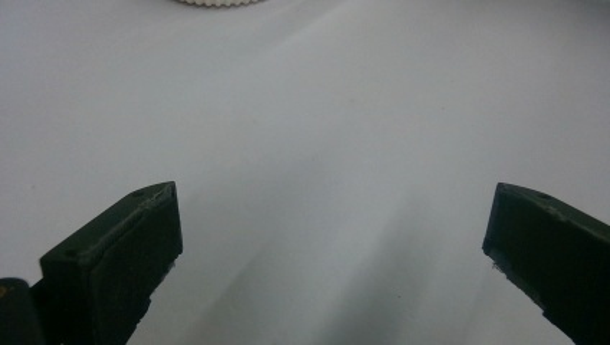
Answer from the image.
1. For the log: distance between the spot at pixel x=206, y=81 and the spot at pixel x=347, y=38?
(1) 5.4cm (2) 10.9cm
(2) 10.9cm
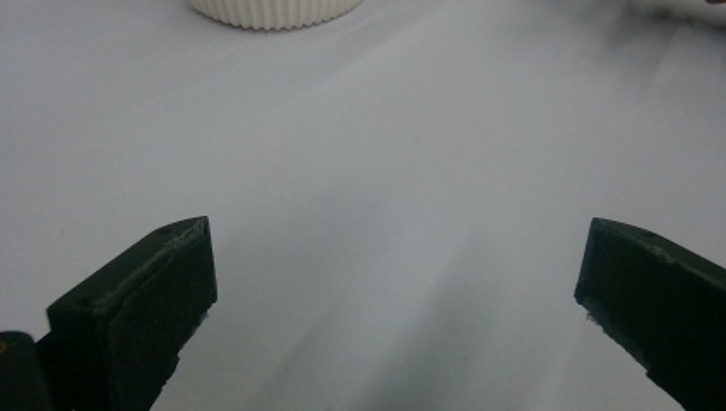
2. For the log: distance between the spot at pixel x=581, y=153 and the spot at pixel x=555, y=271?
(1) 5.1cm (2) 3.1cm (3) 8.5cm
(3) 8.5cm
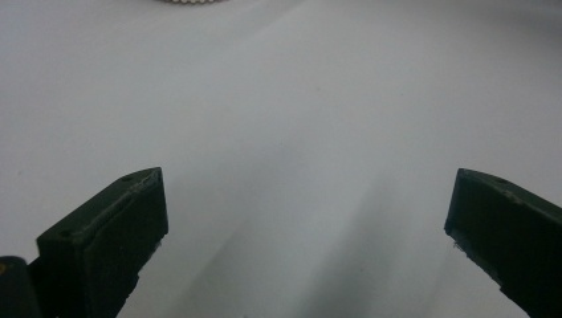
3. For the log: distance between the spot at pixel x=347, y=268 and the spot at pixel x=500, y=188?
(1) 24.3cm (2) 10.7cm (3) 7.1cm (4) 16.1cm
(3) 7.1cm
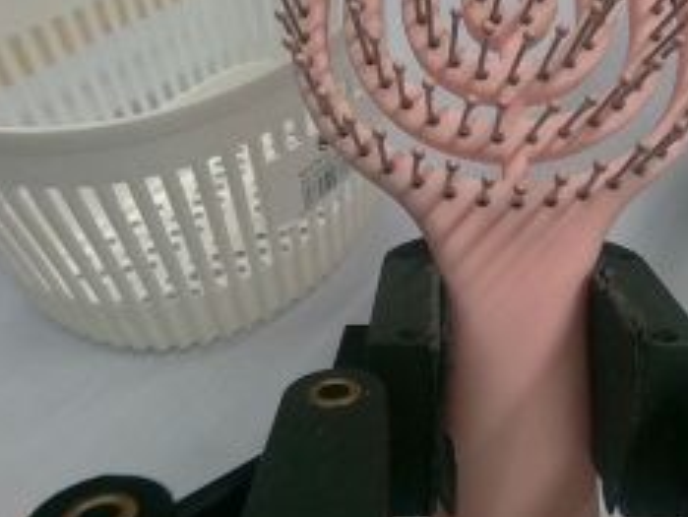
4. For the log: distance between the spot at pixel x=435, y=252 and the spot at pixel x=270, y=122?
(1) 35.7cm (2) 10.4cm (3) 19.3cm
(2) 10.4cm
